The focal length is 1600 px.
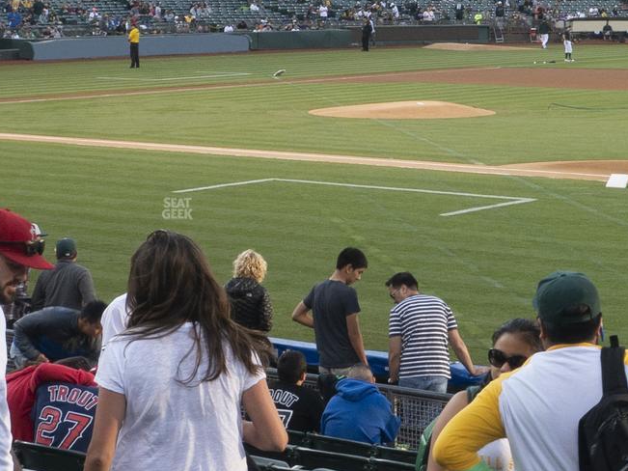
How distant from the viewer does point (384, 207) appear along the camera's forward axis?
86.5ft

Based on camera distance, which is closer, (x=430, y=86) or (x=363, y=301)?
(x=363, y=301)

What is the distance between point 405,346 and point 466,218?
12367mm

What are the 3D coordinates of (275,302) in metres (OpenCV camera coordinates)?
(-0.45, 0.79, 19.17)

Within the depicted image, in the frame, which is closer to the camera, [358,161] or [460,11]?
[358,161]

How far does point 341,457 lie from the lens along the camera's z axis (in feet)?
33.4

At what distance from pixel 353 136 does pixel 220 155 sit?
14.7 ft

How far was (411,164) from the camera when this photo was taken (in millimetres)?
31577

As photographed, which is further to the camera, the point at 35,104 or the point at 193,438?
the point at 35,104

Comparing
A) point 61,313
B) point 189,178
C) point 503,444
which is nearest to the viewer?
point 503,444

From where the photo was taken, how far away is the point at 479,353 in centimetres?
1667

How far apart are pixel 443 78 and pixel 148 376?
1904 inches

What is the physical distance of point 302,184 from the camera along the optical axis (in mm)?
28696

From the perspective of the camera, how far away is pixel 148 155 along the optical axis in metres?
32.8

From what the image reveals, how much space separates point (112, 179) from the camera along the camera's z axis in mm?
29349

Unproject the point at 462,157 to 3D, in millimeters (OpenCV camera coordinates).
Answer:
(3072, -1606, 32845)

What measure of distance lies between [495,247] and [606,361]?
57.8 ft

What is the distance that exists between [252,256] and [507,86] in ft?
128

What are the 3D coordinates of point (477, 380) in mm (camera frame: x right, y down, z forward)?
(1320, 1158, 12873)

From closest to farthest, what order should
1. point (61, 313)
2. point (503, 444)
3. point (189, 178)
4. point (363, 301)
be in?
1. point (503, 444)
2. point (61, 313)
3. point (363, 301)
4. point (189, 178)

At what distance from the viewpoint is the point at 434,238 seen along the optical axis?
23.5m

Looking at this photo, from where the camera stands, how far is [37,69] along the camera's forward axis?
57.5 meters

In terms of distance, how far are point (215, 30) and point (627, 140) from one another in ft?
117
